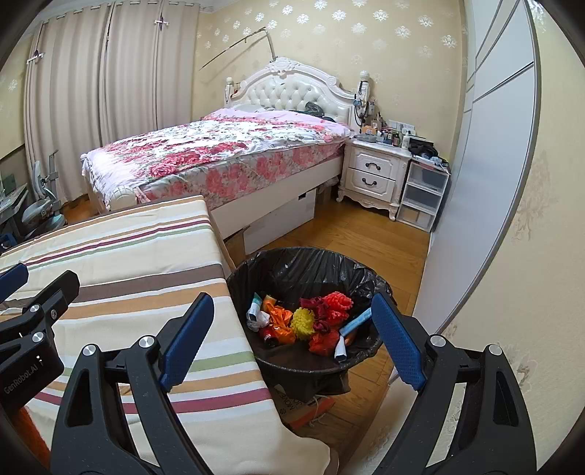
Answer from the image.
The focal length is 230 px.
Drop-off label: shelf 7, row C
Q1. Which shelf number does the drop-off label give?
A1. The label gives shelf 7.

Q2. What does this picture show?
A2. A bedroom with a floral-covered bed, a striped cloth over a flat surface, and a black container of colourful items, seen between two black gripper fingers.

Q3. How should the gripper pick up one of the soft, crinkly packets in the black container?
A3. Gently, without squeezing hard

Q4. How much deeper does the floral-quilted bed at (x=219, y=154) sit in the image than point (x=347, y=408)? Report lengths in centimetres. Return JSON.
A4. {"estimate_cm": 24.1}

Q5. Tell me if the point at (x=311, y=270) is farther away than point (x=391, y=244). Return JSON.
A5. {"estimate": false}

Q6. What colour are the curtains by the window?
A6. Light grey

